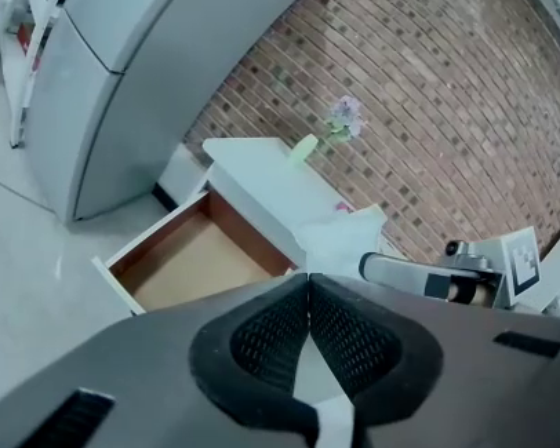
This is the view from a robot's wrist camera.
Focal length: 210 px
The estimated depth of the drawer located at (189,255) from the camera is fifty-six centimetres.
Of the two, pixel (466,251) and pixel (279,91), the one nearest the camera is pixel (466,251).
The distance separating the drawer located at (189,255) and pixel (477,184) is roughly one hundred thirty-six centimetres.
In the real scene, pixel (410,17) and pixel (279,91) are separated by seventy-nine centimetres, point to point.
